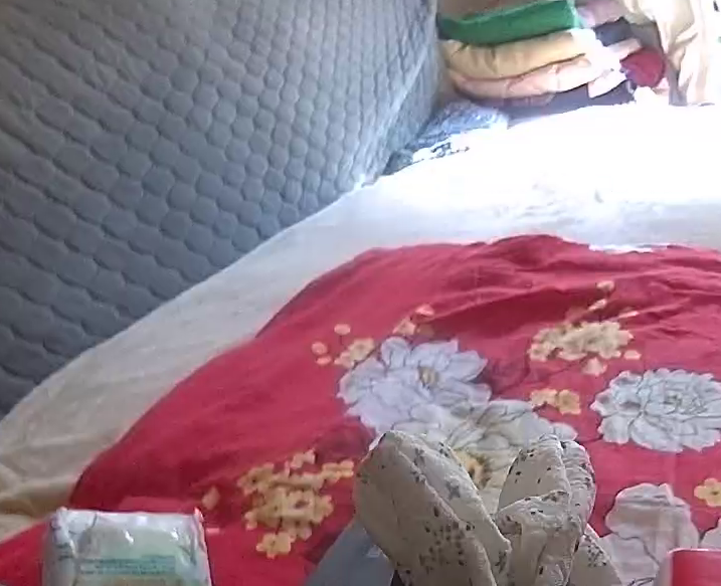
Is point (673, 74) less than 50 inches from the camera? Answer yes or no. No.
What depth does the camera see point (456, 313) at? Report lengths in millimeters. 614 millimeters.
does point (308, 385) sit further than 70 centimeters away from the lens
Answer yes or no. No.
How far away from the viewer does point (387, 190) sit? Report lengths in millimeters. 1198 millimeters.
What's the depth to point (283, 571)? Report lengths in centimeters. 35.2 centimeters.
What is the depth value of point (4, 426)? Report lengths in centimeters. 63.3 centimeters.
